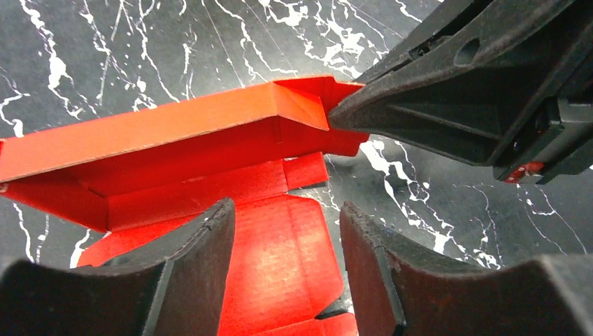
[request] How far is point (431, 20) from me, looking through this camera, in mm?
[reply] 121 millimetres
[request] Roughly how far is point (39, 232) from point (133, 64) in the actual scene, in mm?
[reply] 136 millimetres
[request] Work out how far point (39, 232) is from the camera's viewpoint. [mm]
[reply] 196 millimetres
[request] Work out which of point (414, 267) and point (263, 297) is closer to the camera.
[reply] point (414, 267)
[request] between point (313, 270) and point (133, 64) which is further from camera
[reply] point (133, 64)
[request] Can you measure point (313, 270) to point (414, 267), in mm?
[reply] 131 millimetres
